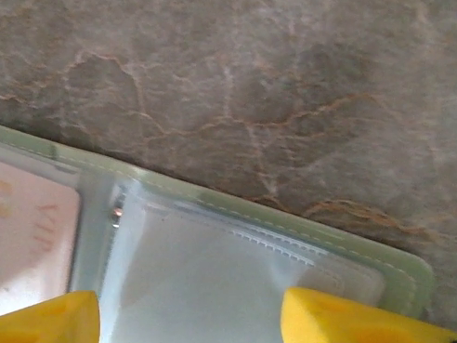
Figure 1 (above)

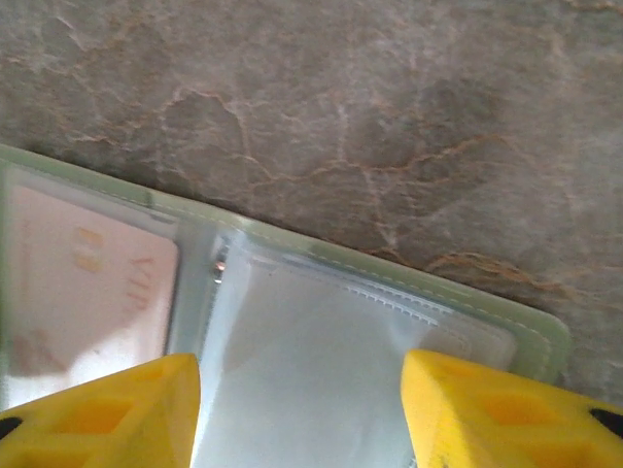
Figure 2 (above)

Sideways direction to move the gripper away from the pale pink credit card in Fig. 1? right
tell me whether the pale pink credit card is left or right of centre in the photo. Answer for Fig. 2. left
